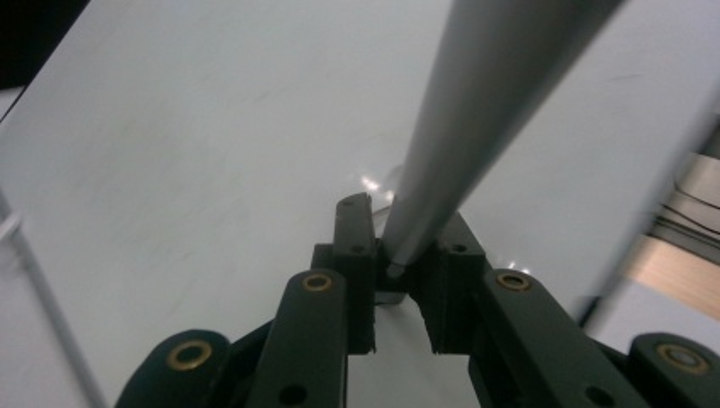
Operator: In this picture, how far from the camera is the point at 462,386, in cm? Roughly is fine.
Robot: 10 centimetres
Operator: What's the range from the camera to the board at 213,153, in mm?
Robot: 180 millimetres
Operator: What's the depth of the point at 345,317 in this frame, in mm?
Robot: 63 millimetres
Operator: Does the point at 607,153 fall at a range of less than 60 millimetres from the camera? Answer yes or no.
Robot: no
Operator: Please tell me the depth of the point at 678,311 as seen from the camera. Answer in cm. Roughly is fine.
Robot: 25 centimetres
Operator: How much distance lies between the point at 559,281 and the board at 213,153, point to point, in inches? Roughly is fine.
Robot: 6 inches
